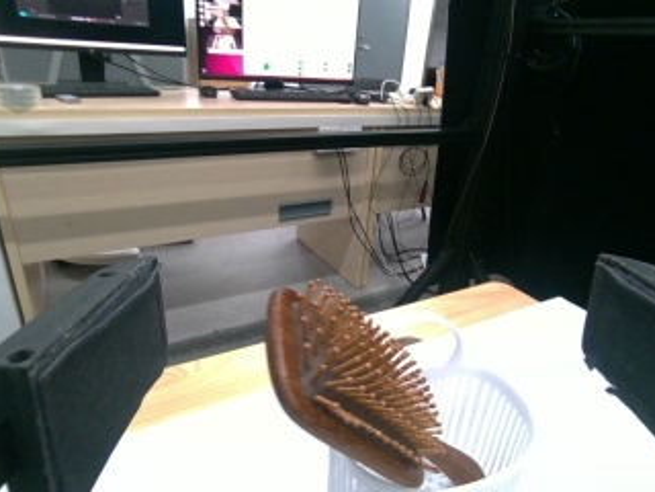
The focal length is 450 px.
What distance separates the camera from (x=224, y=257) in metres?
2.02

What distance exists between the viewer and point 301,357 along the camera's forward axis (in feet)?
0.65

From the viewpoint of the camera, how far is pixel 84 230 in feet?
4.18

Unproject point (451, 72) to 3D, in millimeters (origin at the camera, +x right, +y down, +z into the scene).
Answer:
(370, -518, 1326)

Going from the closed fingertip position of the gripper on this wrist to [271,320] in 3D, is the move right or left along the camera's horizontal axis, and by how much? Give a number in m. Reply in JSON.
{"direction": "left", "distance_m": 0.036}

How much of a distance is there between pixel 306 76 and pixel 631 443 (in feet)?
5.23

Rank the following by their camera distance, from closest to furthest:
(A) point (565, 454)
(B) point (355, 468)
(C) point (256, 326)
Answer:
1. (B) point (355, 468)
2. (A) point (565, 454)
3. (C) point (256, 326)

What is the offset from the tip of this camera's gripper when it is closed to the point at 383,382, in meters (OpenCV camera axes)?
(0.018, 0.059, 0.103)

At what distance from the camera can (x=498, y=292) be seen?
65.7cm

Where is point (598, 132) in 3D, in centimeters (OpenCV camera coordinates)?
(78.6, -33.0, 128.3)

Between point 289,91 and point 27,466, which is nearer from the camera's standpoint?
point 27,466

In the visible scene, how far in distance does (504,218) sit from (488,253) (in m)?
0.14

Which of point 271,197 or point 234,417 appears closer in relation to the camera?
point 234,417

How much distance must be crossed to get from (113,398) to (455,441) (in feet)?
1.08

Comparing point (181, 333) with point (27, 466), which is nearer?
point (27, 466)

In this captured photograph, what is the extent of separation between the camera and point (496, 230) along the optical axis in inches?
60.78

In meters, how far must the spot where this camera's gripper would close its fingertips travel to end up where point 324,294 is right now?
0.11

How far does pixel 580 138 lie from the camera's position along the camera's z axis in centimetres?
133.5

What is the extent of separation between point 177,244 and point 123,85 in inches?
31.46

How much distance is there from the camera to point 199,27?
59.11 inches

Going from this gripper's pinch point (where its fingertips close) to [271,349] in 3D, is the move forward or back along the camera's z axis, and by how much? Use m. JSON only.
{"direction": "forward", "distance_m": 0.084}

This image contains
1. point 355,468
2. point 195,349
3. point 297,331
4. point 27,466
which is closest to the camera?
point 27,466

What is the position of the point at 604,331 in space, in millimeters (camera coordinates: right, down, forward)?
(54, 17, 87)

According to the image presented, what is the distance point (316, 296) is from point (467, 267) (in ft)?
4.66

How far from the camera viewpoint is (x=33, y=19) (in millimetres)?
1324

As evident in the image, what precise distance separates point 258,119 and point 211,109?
139mm

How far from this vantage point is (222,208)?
4.760ft
